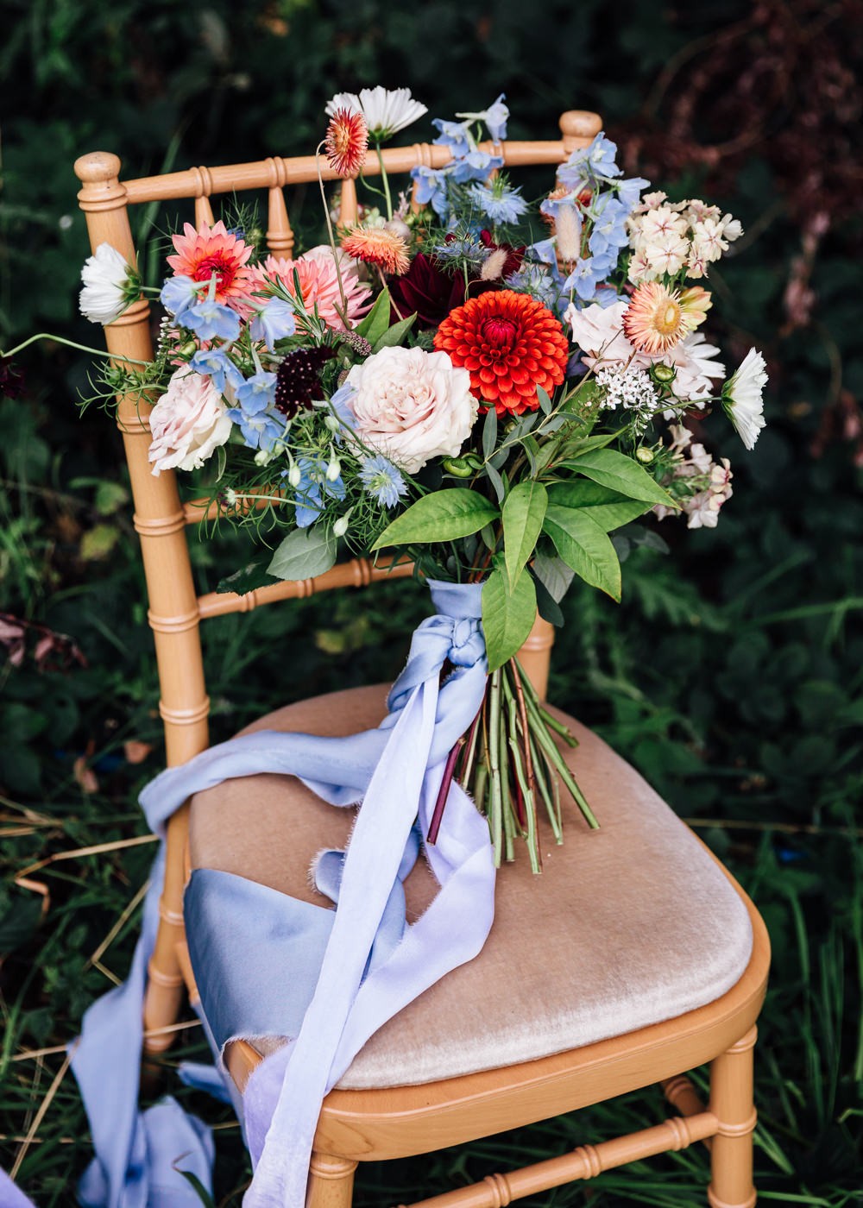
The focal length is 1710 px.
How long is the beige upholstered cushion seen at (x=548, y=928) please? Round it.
37 centimetres

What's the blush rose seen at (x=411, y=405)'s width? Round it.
8 centimetres

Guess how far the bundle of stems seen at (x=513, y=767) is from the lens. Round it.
118 centimetres

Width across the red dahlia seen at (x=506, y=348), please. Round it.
8 centimetres

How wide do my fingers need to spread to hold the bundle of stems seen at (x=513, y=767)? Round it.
8 centimetres

